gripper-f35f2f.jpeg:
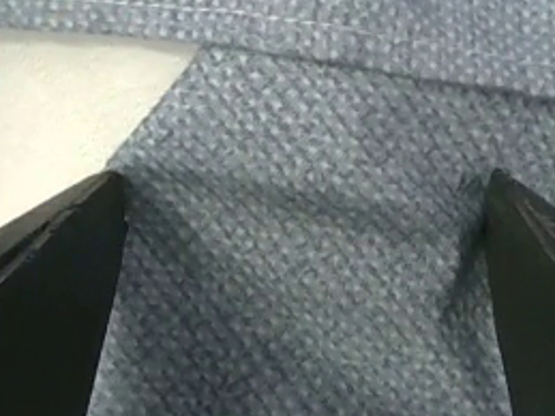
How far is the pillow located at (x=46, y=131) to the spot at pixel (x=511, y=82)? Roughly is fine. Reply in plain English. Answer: Approximately 4 inches.
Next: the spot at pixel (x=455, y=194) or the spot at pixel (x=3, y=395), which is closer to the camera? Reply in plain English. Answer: The spot at pixel (x=3, y=395), I think.
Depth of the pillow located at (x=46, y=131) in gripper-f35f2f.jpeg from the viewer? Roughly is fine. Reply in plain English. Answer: 7 inches from the camera.
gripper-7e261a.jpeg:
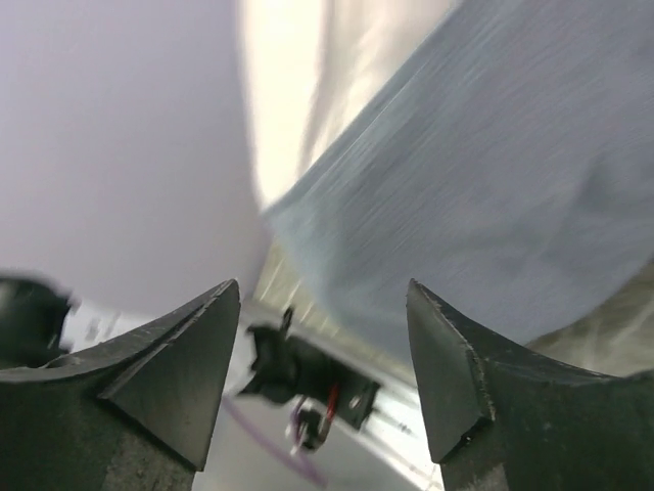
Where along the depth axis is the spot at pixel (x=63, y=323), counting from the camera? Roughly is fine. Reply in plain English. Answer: 14 inches from the camera.
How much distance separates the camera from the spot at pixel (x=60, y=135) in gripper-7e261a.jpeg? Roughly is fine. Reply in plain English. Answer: About 23 inches from the camera.
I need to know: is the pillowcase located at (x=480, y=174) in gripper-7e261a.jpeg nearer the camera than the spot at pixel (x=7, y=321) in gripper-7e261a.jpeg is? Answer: yes
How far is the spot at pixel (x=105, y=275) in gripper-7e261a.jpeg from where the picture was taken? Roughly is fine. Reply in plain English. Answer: The depth is 26 inches.
